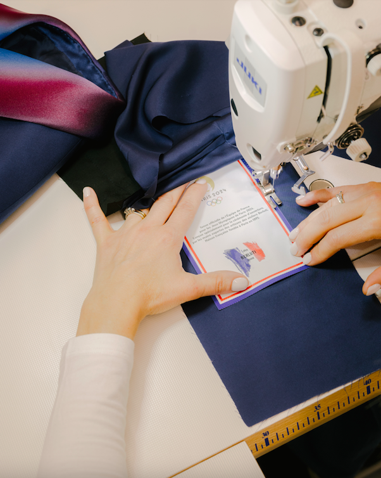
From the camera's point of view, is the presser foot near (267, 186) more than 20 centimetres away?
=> Yes.
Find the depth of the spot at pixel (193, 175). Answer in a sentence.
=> It's roughly 39.7 centimetres from the lens.
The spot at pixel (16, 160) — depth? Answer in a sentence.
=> It's about 38.7 centimetres away.
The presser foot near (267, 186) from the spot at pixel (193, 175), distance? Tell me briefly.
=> Close to 6.5 centimetres.
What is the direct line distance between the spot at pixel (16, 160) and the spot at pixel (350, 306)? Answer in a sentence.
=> I get 30.0 centimetres.
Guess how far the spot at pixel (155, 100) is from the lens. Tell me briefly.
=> Around 40.6 centimetres.
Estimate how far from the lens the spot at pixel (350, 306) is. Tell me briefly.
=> 36.0 centimetres, roughly.
